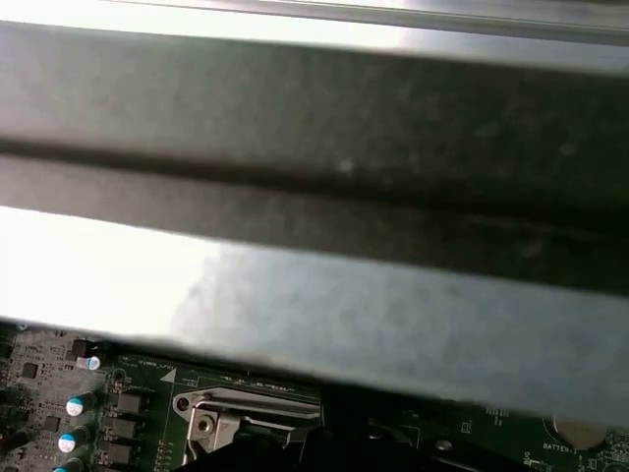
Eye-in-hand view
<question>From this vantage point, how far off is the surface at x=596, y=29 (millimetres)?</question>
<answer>196 mm.</answer>
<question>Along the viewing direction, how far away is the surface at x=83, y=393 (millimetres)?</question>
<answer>173 mm.</answer>
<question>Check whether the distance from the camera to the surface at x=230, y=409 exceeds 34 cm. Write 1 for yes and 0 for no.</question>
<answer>0</answer>
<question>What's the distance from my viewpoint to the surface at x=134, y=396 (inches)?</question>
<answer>6.5 in.</answer>
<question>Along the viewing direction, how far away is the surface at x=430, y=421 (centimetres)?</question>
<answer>16.0 cm.</answer>
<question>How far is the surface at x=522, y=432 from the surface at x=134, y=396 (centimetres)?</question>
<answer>16.2 cm.</answer>
